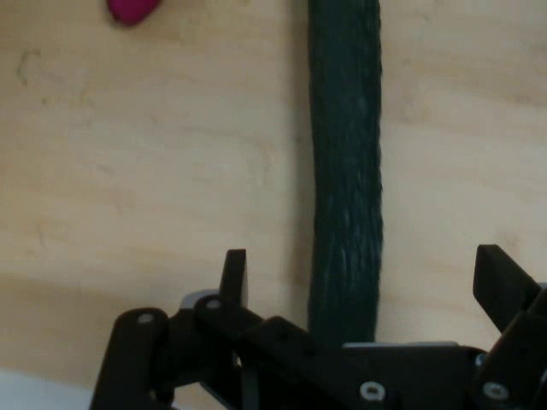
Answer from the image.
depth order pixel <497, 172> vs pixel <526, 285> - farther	pixel <497, 172>
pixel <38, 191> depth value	27.2 cm
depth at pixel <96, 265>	26.2 cm
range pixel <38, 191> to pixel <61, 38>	9.1 cm
